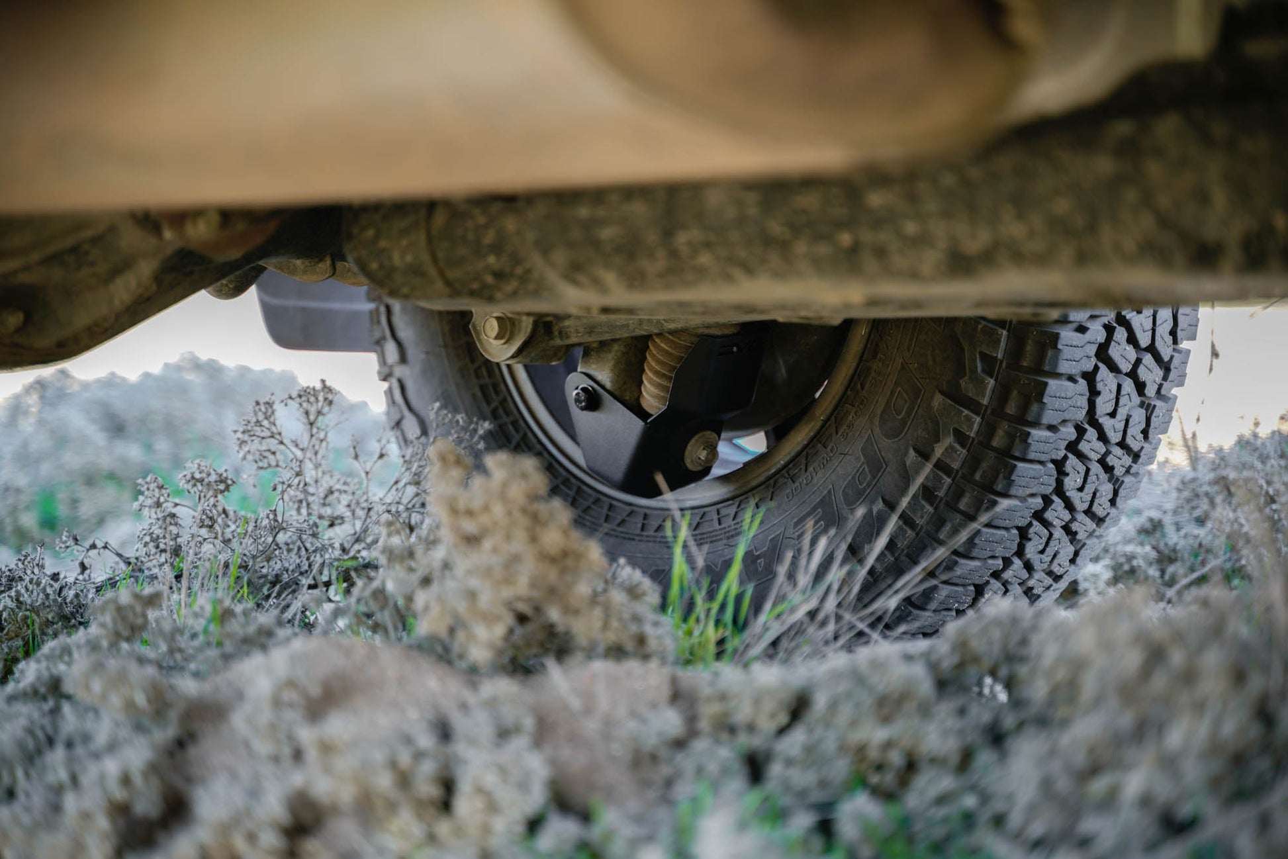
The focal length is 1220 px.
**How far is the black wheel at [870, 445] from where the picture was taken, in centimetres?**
123.7 centimetres.

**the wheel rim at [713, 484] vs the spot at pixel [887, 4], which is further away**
The wheel rim at [713, 484].

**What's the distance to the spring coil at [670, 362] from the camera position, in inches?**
51.5 inches.

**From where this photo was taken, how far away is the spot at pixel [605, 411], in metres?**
1.365 metres.

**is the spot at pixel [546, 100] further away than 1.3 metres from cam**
No.

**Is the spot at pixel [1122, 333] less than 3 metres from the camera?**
Yes.

